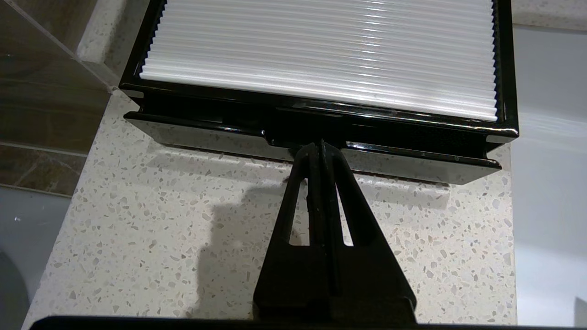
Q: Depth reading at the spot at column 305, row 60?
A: roughly 16.8 cm
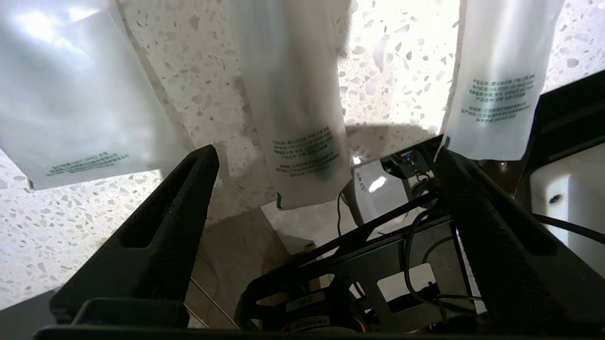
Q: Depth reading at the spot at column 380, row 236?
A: roughly 28.5 cm
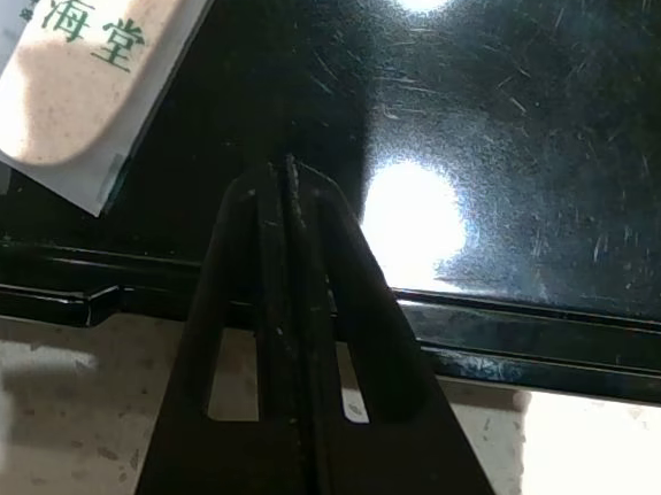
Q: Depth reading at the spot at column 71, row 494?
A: roughly 16.3 cm
